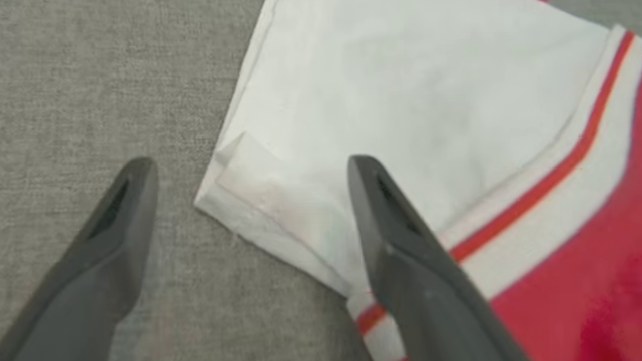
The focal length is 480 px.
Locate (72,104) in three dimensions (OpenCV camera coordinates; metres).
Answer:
(-0.067, -0.020, 0.122)

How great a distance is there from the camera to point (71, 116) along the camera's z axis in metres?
0.120

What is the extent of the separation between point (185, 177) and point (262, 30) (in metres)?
0.057

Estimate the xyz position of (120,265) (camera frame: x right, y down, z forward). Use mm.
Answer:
(-33, 14, 80)

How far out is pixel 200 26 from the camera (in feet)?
0.472

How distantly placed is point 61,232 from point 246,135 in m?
0.051

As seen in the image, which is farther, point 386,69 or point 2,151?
point 386,69

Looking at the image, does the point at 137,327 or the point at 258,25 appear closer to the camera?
the point at 137,327

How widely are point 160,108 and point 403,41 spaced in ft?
0.269

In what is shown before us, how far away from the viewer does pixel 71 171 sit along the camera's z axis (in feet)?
0.377

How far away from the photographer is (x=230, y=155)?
0.418ft

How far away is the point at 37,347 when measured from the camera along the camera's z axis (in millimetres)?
63

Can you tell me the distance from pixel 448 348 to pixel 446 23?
0.408 feet

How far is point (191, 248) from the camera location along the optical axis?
4.65 inches

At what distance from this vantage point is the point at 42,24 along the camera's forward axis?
5.01 inches

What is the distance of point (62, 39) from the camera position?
127 millimetres

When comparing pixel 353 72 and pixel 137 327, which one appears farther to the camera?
pixel 353 72

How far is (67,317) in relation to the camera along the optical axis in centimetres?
6.8

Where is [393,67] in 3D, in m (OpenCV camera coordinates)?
(0.023, -0.036, 0.154)

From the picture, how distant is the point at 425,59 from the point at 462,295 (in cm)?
10.0

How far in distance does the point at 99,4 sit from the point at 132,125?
0.045 metres
